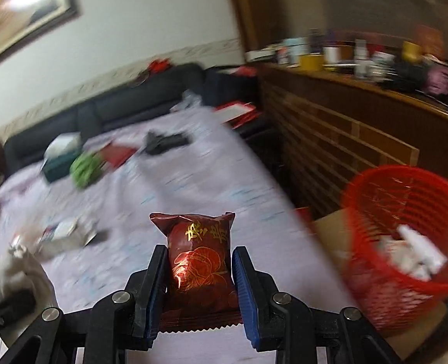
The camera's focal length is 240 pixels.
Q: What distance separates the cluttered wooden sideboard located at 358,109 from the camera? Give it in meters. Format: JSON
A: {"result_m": 0.552}
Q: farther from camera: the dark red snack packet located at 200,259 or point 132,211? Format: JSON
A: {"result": "point 132,211"}
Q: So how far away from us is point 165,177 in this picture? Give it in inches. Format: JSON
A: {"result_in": 17.1}
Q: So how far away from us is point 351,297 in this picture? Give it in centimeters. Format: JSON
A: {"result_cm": 19.1}
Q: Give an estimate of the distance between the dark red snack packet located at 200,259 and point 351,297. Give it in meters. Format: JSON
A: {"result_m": 0.181}
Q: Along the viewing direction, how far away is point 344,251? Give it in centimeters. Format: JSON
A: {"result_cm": 38.1}
